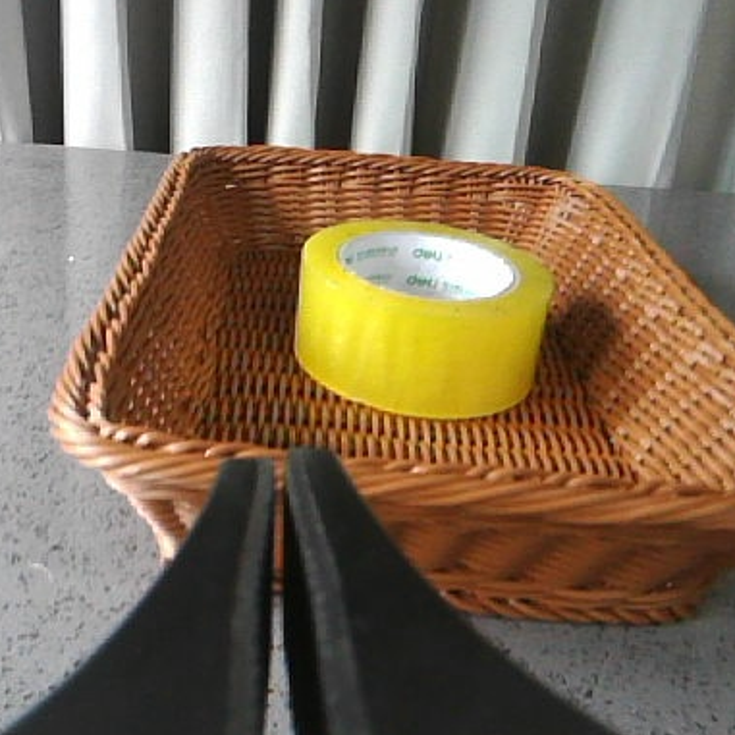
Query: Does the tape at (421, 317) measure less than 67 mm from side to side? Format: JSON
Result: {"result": false}
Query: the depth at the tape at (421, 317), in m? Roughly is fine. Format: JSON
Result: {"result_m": 0.38}
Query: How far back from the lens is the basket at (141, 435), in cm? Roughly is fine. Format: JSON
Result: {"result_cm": 27}
